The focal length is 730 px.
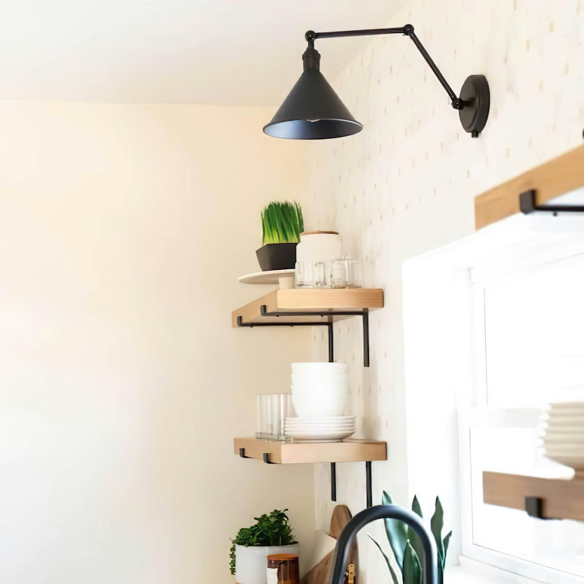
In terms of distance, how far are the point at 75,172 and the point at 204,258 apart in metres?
0.57

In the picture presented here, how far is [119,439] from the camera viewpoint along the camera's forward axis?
262cm

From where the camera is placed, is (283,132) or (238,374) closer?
(283,132)

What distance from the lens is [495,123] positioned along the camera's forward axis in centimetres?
151

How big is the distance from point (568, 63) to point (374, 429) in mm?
1234

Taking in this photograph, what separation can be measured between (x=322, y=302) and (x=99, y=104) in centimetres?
128

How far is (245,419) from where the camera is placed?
274 cm

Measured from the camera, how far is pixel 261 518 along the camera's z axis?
101 inches

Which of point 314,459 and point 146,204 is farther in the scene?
point 146,204

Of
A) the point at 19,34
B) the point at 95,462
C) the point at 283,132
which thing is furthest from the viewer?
the point at 95,462

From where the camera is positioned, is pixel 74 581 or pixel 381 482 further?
pixel 74 581

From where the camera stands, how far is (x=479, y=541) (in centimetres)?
180

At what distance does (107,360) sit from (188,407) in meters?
0.34

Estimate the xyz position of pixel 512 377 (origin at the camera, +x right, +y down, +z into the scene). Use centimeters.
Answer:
(52, 20, 171)

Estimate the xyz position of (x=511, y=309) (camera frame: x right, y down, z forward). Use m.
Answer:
(0.52, 0.04, 1.73)

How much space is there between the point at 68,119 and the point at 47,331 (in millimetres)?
792

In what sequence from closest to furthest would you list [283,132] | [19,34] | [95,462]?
1. [283,132]
2. [19,34]
3. [95,462]

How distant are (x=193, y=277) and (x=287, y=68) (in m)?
0.84

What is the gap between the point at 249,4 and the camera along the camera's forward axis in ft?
6.62

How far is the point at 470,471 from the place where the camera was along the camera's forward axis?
6.04 ft

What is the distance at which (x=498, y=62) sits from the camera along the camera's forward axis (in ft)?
4.93

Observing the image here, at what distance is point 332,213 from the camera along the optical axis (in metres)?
2.57

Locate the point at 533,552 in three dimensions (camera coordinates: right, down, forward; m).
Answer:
(0.53, 0.57, 1.60)
